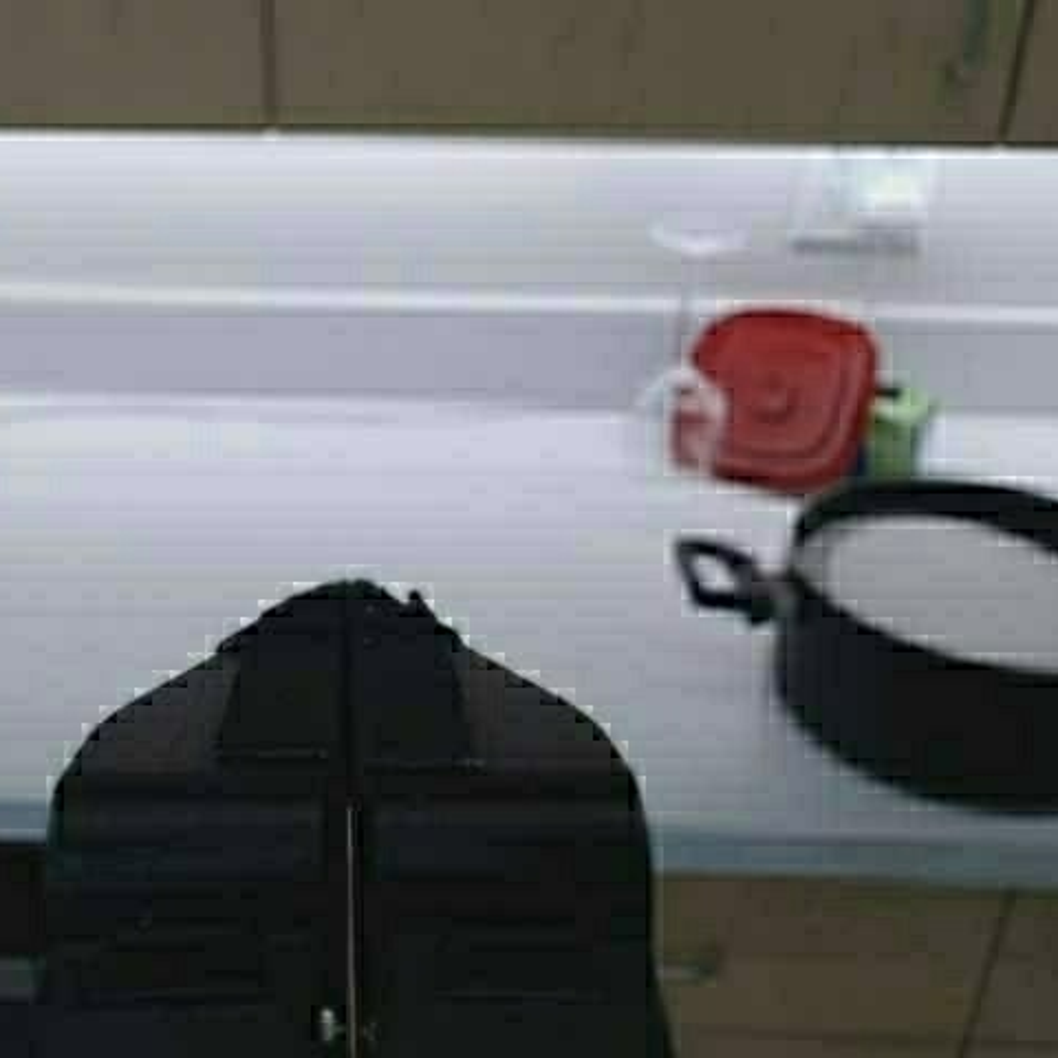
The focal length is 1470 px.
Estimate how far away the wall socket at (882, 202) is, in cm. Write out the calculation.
Real size ≈ 11.0 cm
Opposite edges: (797, 199), (932, 204)
Size in the image = √((932 - 797)² + (204 - 199)²) = 135 px
Depth = focal length × real size / size in the image = 1470 × 11.0 / 135 = 119.8 cm
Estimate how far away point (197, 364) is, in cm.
128.0
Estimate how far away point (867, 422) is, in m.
1.142
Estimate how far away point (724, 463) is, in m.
1.157
